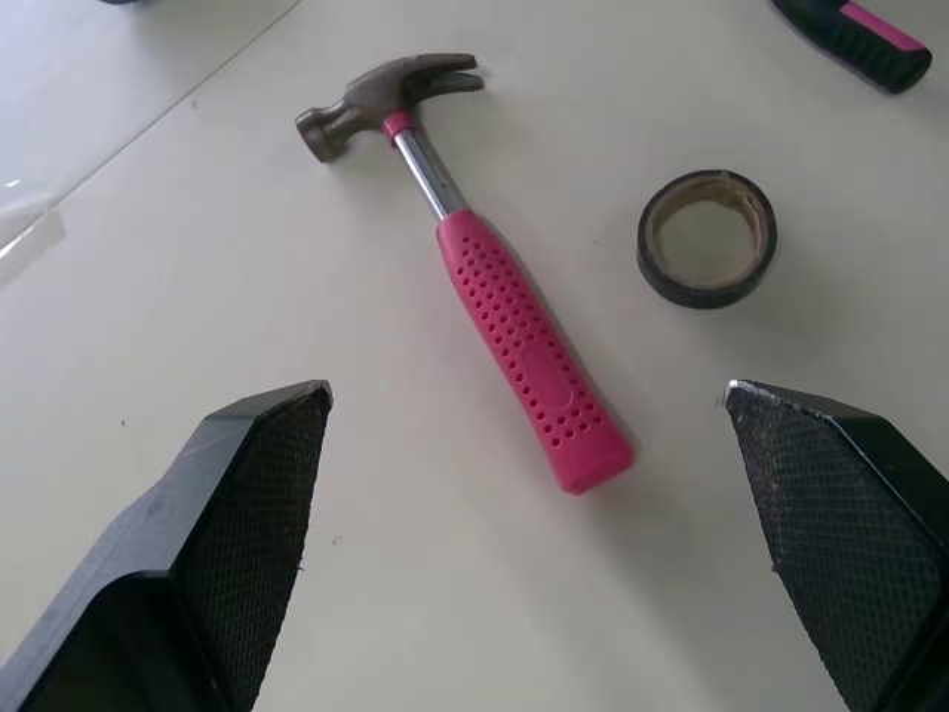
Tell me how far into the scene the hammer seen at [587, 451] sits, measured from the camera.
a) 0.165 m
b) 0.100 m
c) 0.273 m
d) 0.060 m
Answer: a)
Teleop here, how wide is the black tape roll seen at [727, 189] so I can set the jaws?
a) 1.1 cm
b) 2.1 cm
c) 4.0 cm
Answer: c)
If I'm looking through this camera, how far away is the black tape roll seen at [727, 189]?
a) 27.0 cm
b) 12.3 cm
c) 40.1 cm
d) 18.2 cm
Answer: d)
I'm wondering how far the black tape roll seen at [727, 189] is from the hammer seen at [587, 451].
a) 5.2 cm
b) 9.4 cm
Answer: b)
